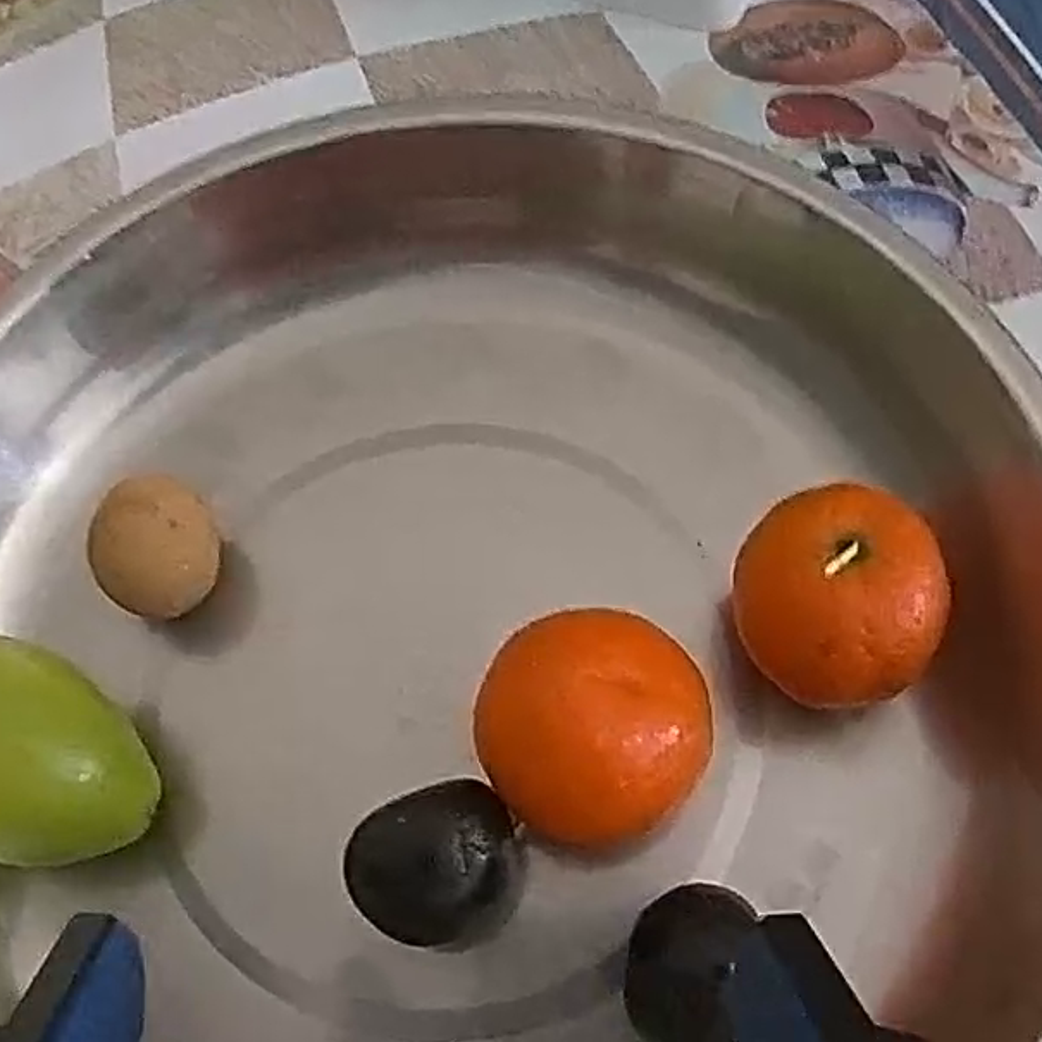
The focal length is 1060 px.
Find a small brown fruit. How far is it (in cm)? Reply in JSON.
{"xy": [154, 536], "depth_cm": 18.5}
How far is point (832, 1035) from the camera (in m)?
0.086
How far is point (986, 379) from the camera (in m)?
0.159
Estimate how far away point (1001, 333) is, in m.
0.159
